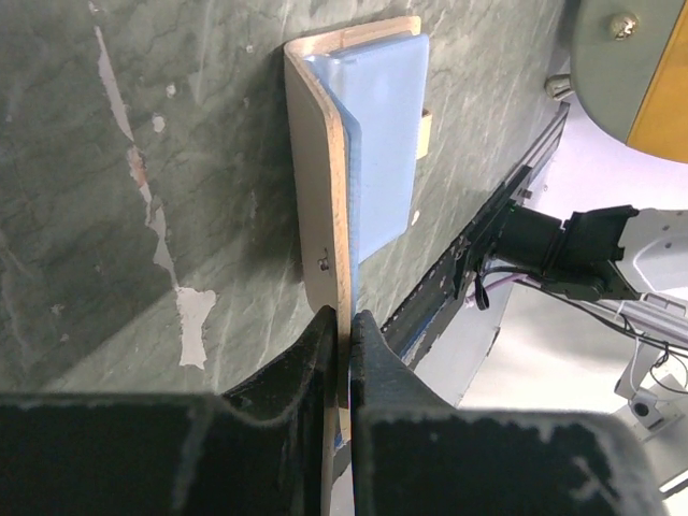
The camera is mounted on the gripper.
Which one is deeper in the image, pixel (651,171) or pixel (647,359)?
I'd go with pixel (647,359).
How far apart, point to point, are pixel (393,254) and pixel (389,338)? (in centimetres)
Looks like 8.4 centimeters.
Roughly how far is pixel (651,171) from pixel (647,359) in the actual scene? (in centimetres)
roughly 34.8 centimeters
